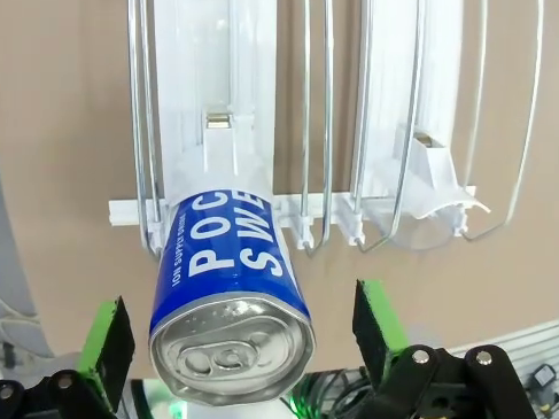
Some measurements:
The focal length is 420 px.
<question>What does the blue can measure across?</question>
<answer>45 mm</answer>
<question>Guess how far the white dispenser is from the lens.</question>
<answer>215 mm</answer>
